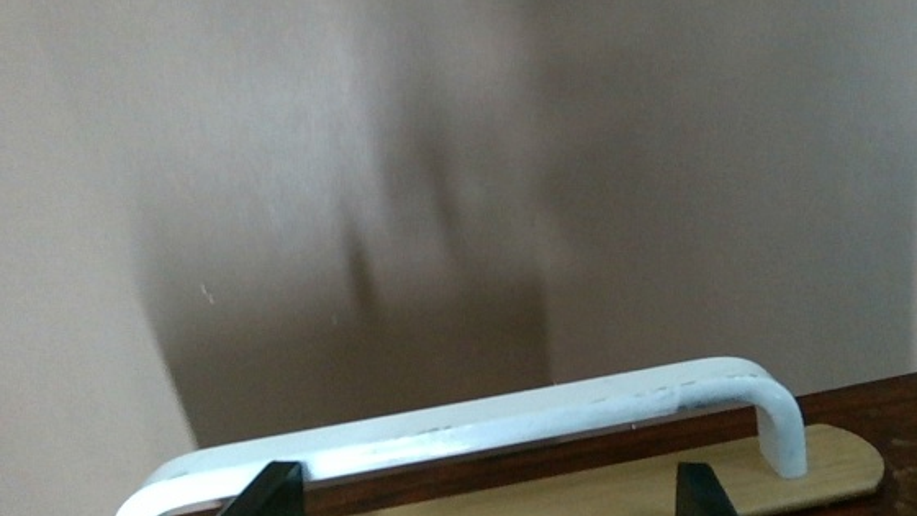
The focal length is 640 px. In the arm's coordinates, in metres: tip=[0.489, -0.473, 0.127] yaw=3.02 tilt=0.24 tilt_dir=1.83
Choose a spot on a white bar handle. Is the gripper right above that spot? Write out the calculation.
White bar handle: at (496, 421)
Where the gripper would land: (479, 287)
Offset right in the image ≈ 0.003 m
Offset up in the image ≈ 0.018 m, after correcting for the viewing angle (in raw pixels, the point is below the landing spot)
Image right, in the arm's axes = (cos(yaw), sin(yaw)) = (cos(3.02), sin(3.02)) = (-0.993, 0.121)
Image up, in the arm's axes = (-sin(yaw), cos(yaw)) = (-0.121, -0.993)
Move = offset right · image right + offset up · image up = 0.003 · (-0.993, 0.121) + 0.018 · (-0.121, -0.993) = (-0.005, -0.018) m
Target = tip + move = (0.489, -0.473) + (-0.005, -0.018) = (0.484, -0.491) m
Length of the move = √((-0.005)² + (-0.018)²) = 0.019 m
Lined up (within 0.02 m)? 0.019 < 0.02, so yes
